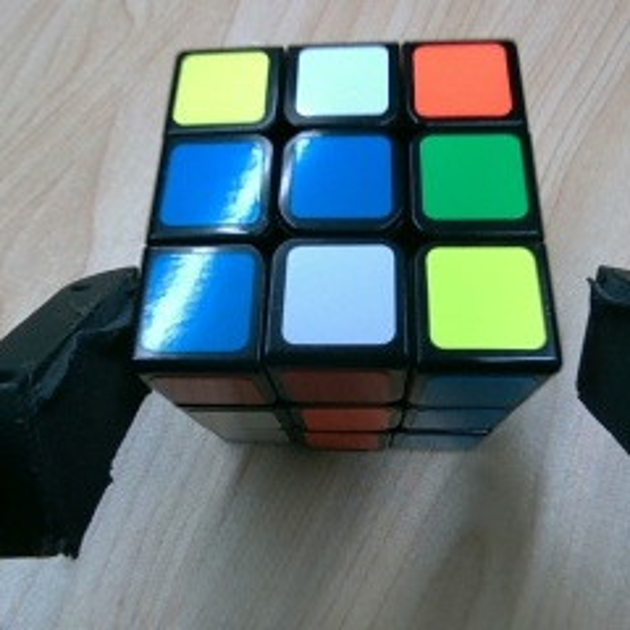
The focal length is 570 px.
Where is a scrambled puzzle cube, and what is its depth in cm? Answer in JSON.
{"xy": [347, 329], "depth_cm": 6.9}
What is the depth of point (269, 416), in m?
0.09
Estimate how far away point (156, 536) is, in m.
0.12
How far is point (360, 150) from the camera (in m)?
0.08
